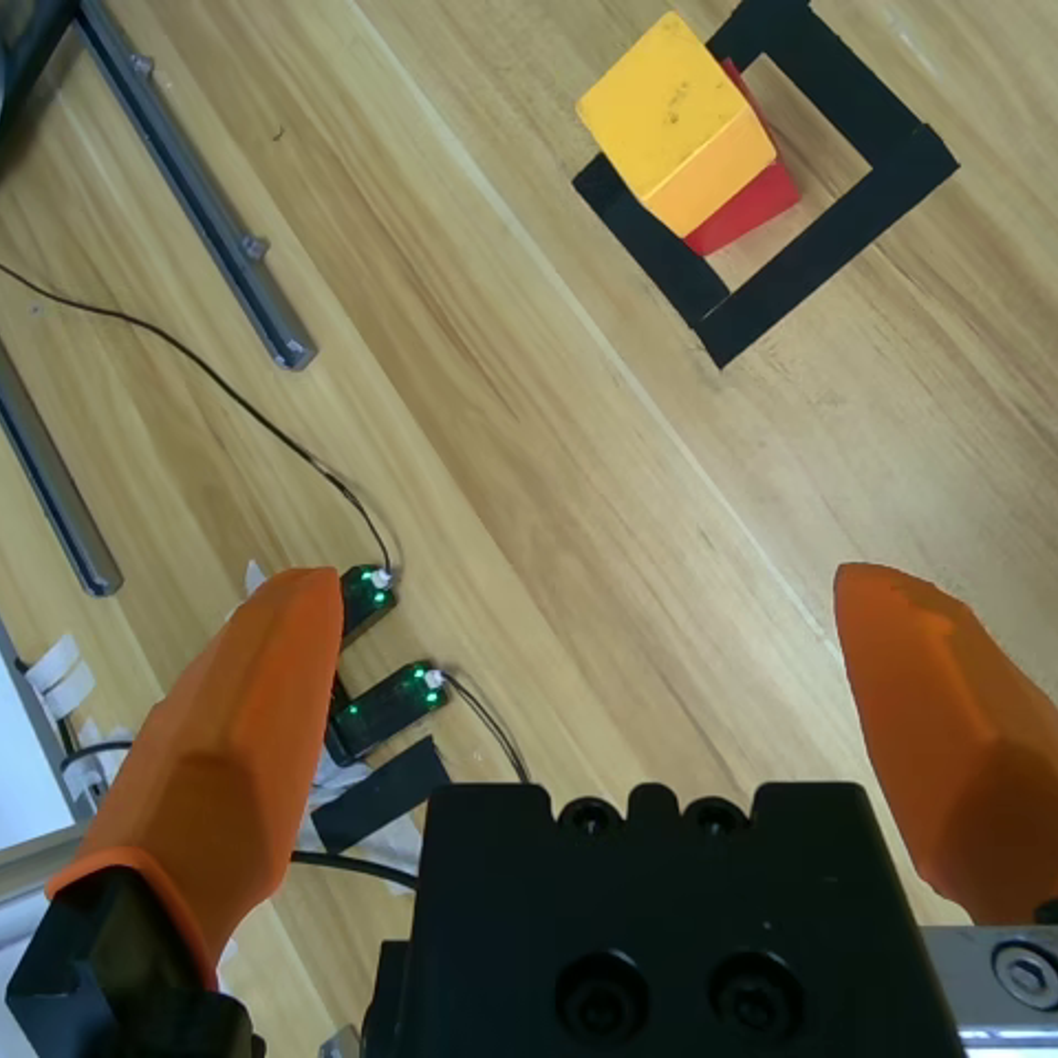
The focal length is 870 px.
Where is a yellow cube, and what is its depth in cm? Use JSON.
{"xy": [666, 115], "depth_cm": 24.7}
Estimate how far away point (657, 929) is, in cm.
6.8
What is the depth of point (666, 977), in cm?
6.5
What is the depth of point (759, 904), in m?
0.071
